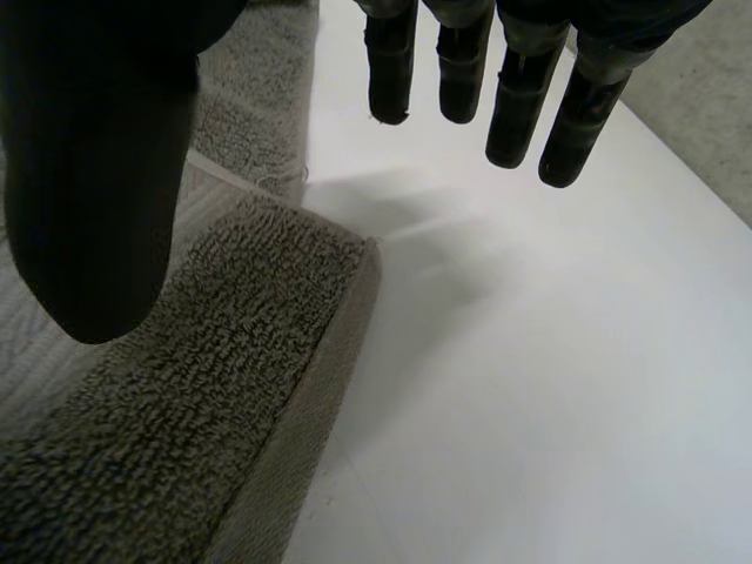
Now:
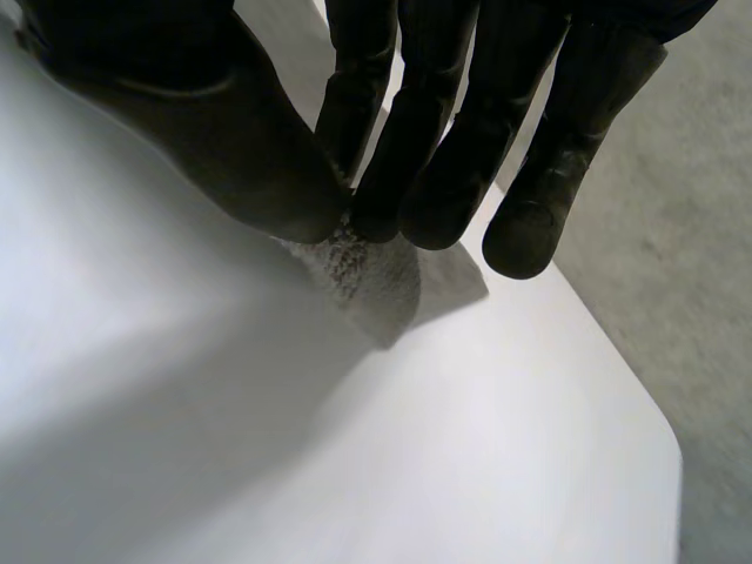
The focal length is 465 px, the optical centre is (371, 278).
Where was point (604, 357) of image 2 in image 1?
out of view
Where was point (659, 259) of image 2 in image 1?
out of view
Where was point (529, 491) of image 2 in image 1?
out of view
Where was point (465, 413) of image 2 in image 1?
out of view
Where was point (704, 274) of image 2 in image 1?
out of view
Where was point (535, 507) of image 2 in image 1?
out of view
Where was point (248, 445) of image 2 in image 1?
out of view
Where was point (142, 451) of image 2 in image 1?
out of view
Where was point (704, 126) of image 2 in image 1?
out of view
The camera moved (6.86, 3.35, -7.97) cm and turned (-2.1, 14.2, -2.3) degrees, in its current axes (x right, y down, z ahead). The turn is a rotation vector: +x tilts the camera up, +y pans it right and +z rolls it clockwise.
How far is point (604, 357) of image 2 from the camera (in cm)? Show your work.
Same point in image 1: out of view, so can't triangulate
Depth ≈ 57.3 cm
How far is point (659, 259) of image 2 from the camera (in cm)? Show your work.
Same point in image 1: out of view, so can't triangulate
Depth ≈ 56.8 cm
